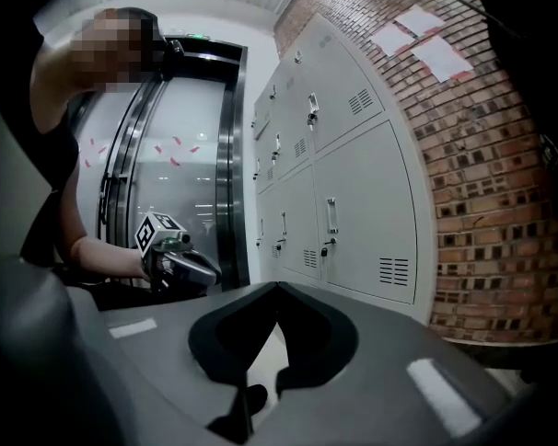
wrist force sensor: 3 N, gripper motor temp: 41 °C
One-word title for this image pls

Lockers

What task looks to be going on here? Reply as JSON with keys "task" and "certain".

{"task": "person operating a hand-held gripper device, exact goal unclear", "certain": false}

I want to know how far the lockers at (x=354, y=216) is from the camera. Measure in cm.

From where the picture was taken, the lockers at (x=354, y=216) is about 34.8cm away.

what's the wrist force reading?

The wrist force sensor reads 3 N.

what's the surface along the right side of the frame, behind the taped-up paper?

a brick wall

